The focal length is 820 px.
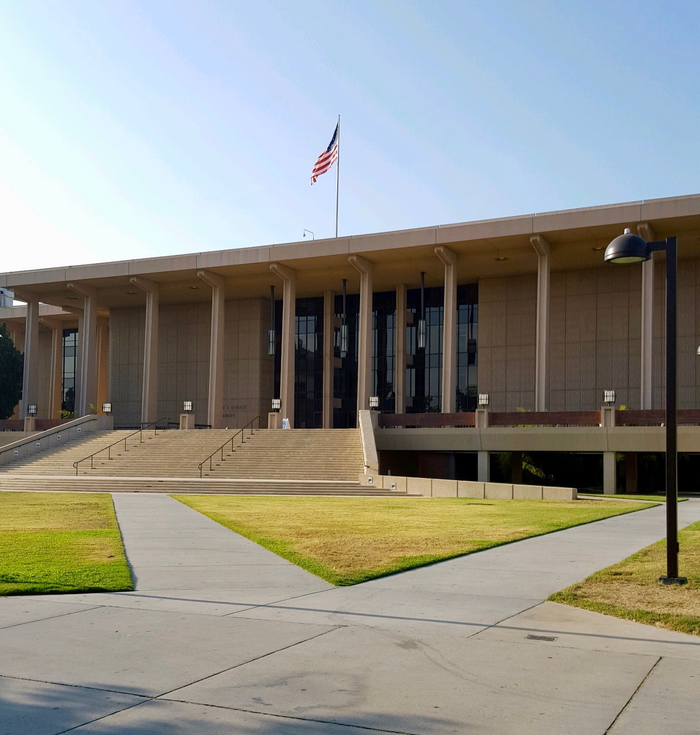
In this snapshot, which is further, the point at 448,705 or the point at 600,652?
the point at 600,652

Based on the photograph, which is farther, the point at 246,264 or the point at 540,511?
the point at 246,264

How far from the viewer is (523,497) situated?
29.4m

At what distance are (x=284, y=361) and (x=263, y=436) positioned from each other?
7.74 m

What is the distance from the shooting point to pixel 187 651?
22.2 ft

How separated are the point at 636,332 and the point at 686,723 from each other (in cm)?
4757

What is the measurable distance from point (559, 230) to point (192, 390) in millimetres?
32353

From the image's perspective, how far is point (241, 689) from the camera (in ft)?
18.8

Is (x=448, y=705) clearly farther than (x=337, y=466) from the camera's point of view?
No

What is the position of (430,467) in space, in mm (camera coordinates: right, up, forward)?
(4701, -5861, 48125)

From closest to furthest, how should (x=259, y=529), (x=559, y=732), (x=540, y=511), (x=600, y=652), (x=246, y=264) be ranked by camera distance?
1. (x=559, y=732)
2. (x=600, y=652)
3. (x=259, y=529)
4. (x=540, y=511)
5. (x=246, y=264)

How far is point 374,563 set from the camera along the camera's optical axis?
38.1 feet

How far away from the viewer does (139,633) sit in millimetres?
7406

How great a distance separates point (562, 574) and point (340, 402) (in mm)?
49107

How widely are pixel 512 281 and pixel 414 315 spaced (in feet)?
26.6

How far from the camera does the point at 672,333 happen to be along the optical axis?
412 inches

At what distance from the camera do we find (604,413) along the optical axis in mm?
38844

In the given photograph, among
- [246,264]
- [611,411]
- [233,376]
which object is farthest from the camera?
[233,376]

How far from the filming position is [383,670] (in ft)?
20.3

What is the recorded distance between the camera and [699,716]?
16.8 ft

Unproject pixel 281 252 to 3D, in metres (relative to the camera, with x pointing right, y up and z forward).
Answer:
(-4.27, 7.15, 51.06)

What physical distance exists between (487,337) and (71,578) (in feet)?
152

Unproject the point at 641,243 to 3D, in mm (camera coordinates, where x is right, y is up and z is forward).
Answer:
(3499, 1487, 9875)
